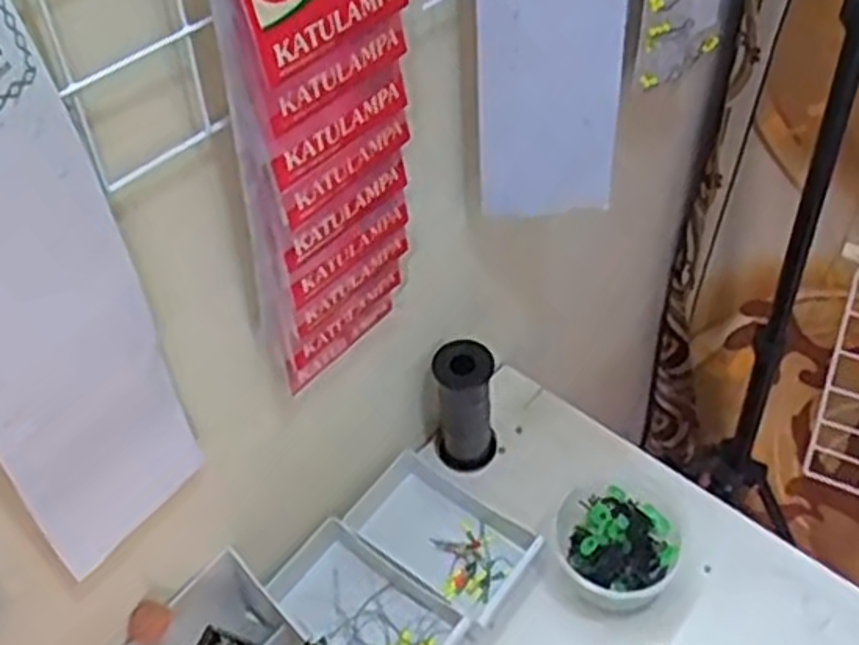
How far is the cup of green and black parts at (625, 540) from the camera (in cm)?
72.4
